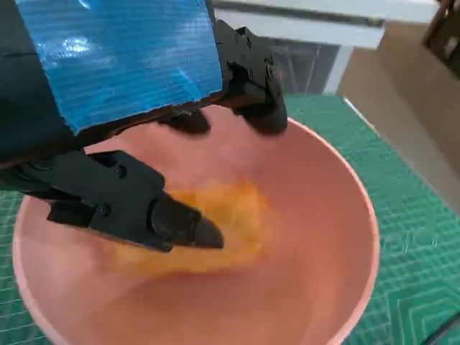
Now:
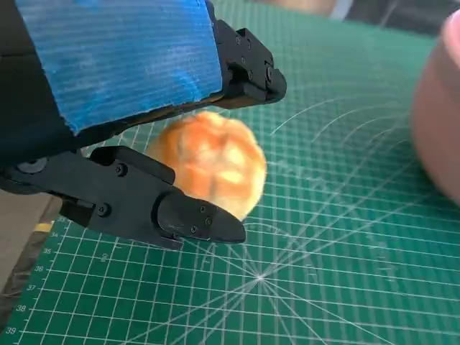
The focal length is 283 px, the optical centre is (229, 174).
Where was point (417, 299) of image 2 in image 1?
out of view
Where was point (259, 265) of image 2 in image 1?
out of view
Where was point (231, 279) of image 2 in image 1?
out of view
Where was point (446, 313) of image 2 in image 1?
out of view
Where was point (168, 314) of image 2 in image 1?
out of view
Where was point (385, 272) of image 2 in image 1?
out of view
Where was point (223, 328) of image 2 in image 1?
out of view
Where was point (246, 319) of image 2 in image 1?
out of view
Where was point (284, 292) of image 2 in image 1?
out of view
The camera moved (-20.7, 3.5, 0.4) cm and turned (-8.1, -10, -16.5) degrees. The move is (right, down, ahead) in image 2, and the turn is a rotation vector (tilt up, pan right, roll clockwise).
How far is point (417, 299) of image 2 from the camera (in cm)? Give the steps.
In image 1: out of view, so can't triangulate
Depth ~ 17.2 cm
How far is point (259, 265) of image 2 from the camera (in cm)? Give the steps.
In image 1: out of view, so can't triangulate
Depth ~ 16.9 cm
